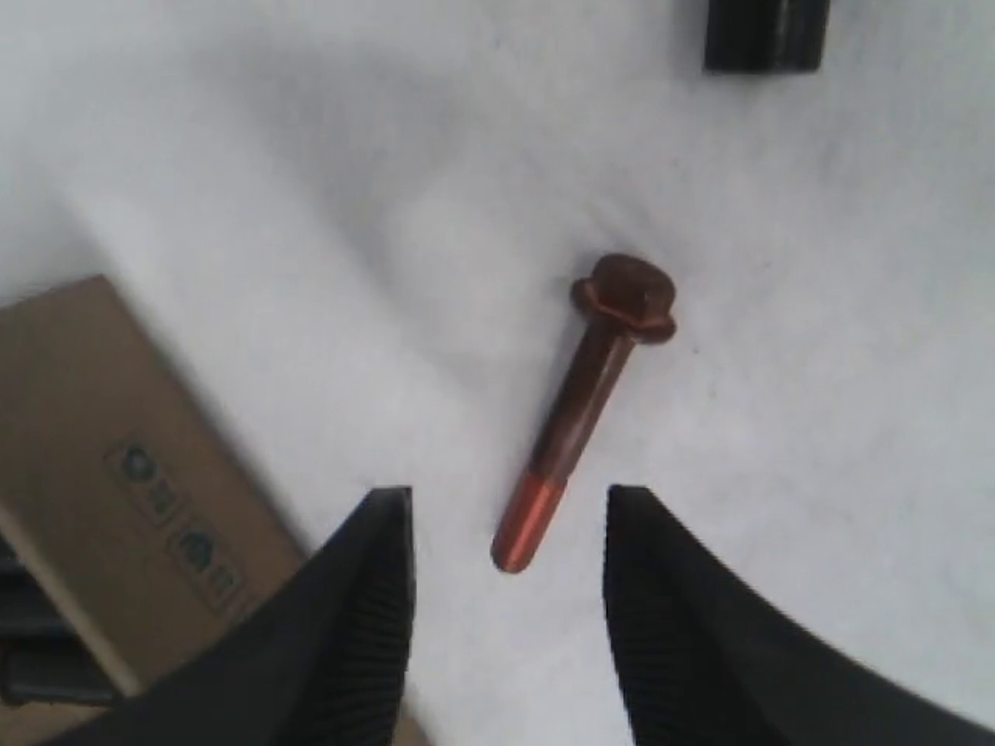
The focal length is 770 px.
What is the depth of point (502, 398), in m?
0.170
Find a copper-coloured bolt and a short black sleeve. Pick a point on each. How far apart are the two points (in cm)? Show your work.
Copper-coloured bolt: at (599, 397), depth ≈ 15.4 cm
Short black sleeve: at (765, 31), depth ≈ 12.8 cm
Gap across the image ≈ 6.7 cm
Depth gap = 15.4 - 12.8 = 2.6 cm
Total distance = √(gap across the image² + depth gap²) = √(6.7² + 2.6²) = 7.2 cm
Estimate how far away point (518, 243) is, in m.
0.158
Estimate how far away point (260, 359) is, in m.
0.183
